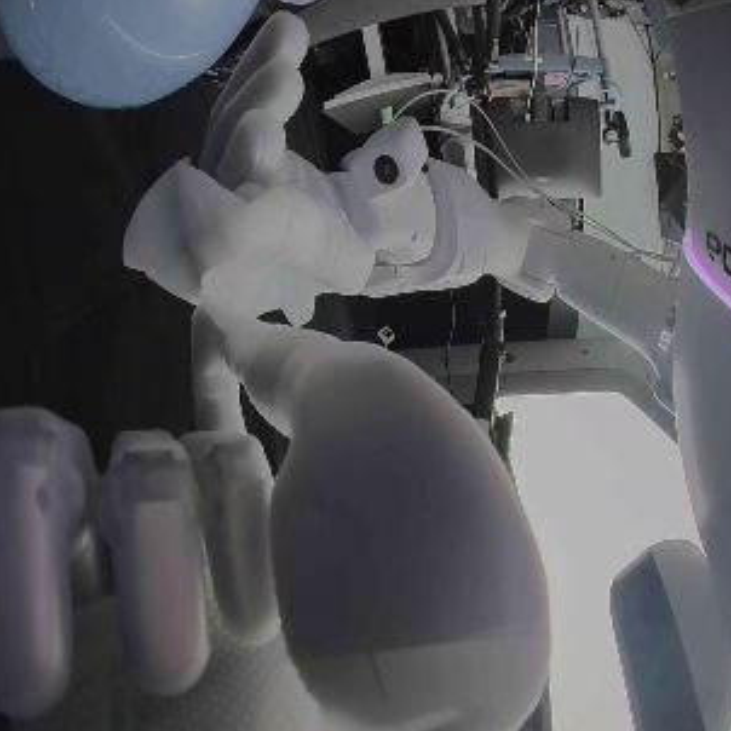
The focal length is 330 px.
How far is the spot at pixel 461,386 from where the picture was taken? 2.57 metres
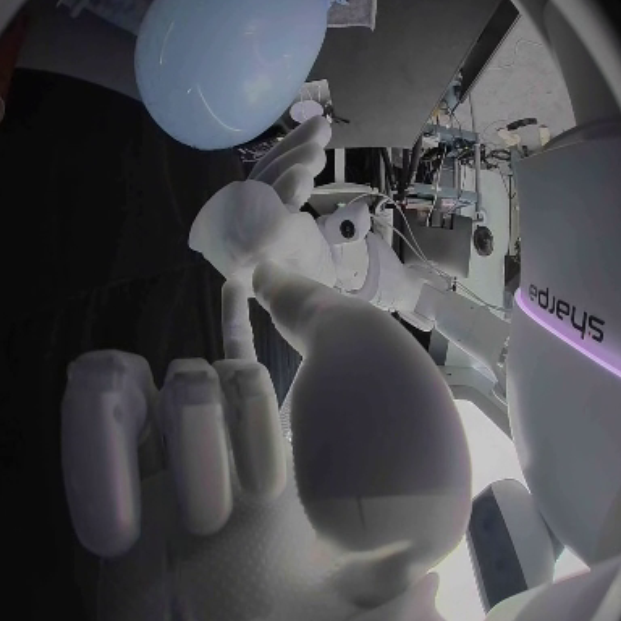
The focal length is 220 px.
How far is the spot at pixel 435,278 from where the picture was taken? 0.46 metres
